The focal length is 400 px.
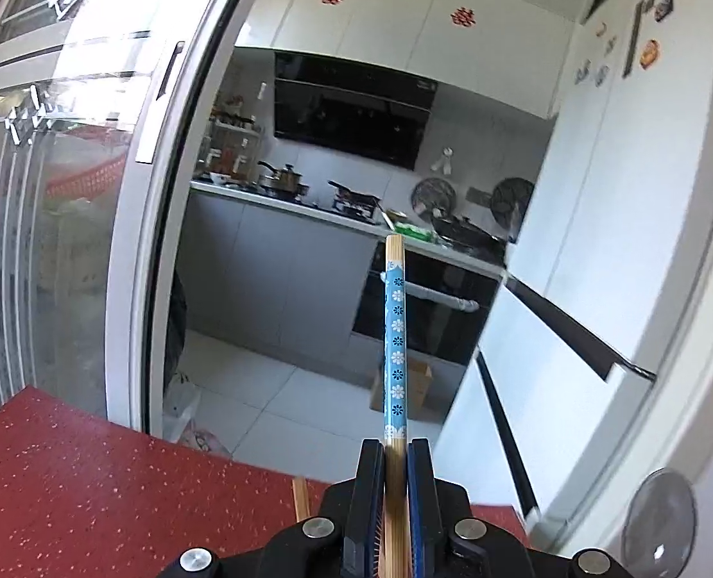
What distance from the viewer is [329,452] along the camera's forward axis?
138.2 centimetres

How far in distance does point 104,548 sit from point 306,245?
1628 millimetres

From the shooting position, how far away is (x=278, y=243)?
1.841 m

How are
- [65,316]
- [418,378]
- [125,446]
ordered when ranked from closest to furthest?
[125,446] → [65,316] → [418,378]

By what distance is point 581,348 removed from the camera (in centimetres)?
58.3

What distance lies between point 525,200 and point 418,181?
61.5 cm

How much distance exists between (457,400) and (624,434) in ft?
3.056

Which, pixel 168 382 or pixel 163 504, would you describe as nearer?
pixel 163 504

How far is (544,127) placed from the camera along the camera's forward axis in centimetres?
192.1

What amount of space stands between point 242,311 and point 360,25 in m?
1.577

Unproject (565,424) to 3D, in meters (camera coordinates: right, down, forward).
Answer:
(0.336, 0.212, 0.548)

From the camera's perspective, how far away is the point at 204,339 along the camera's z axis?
196.3 centimetres

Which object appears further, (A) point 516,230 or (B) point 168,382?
(A) point 516,230

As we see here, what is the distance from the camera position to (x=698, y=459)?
0.940 feet

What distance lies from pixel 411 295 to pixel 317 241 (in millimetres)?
495

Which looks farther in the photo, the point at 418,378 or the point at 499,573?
the point at 418,378

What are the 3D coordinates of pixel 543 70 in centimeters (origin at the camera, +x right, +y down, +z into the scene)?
(87.7, -113.3, 160.4)

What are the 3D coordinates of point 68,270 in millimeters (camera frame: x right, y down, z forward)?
(-472, -50, 524)

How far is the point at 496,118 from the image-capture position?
6.578 feet

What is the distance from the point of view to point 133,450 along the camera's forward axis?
403mm

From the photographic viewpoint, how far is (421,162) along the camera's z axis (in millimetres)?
2143

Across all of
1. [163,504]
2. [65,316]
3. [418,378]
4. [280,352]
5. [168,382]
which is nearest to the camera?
[163,504]

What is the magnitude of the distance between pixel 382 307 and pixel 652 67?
1.486m
